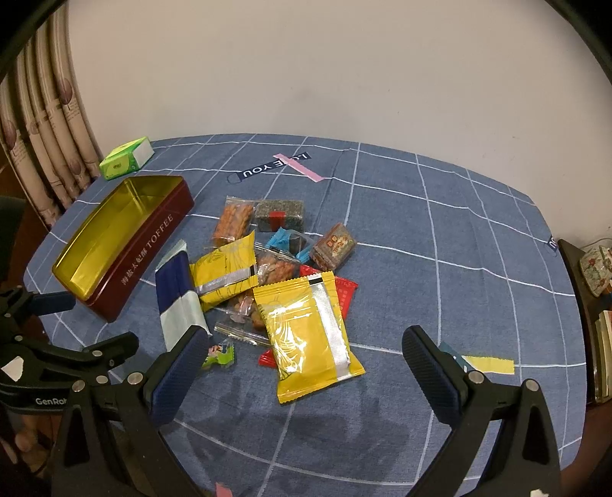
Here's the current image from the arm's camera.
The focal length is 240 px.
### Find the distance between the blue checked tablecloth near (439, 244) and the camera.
27.9 cm

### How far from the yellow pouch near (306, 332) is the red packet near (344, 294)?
6.6 cm

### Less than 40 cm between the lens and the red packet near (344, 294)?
yes

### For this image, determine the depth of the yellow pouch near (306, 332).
18.2 cm

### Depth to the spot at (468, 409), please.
4.8 cm

